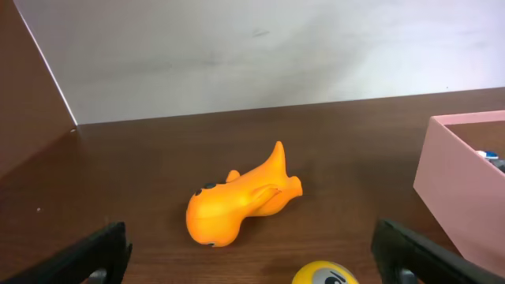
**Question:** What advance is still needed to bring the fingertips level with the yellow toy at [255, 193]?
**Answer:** 6.2 inches

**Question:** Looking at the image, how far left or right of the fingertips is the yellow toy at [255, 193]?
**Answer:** right: 0.1 inches

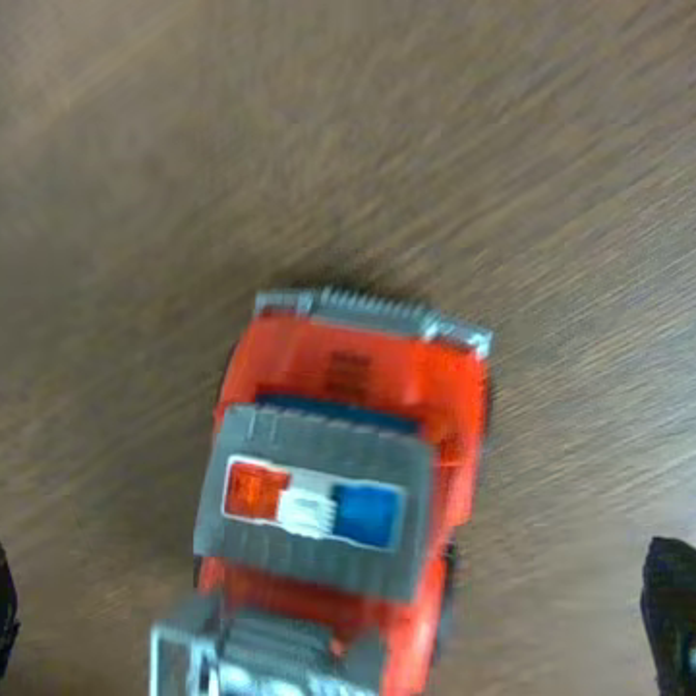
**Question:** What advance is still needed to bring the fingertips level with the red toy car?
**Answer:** 1.3 inches

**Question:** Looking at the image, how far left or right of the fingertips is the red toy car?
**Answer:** right: 0.3 inches

